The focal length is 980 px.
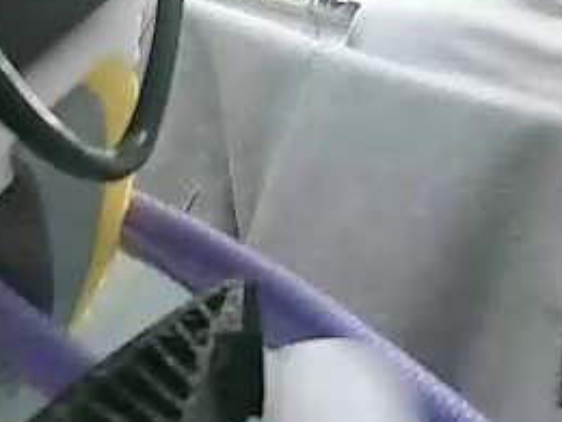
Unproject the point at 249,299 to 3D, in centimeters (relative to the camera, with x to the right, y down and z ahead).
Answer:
(-0.4, 1.1, 12.4)

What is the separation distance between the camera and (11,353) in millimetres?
149

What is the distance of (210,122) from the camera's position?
29.65 inches

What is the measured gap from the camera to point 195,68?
760 millimetres

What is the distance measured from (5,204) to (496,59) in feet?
2.480

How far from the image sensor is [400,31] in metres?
0.896

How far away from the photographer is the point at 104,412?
10.3cm

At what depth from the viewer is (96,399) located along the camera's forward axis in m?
0.104

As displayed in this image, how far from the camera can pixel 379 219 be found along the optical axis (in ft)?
2.130

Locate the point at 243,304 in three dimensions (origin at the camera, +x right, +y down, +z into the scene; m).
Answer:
(-0.005, 0.011, 0.123)

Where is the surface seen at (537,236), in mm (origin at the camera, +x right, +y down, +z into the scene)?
(158, 16, 599)

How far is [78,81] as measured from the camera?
12.8 cm

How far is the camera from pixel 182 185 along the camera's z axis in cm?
75.5
